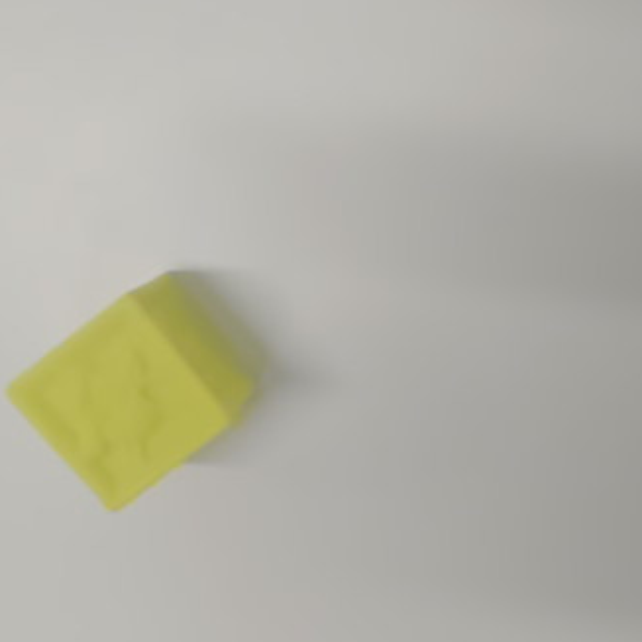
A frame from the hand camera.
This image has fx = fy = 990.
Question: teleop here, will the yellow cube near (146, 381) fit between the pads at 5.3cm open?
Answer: no

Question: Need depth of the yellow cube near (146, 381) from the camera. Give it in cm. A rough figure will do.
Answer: Close to 33cm.

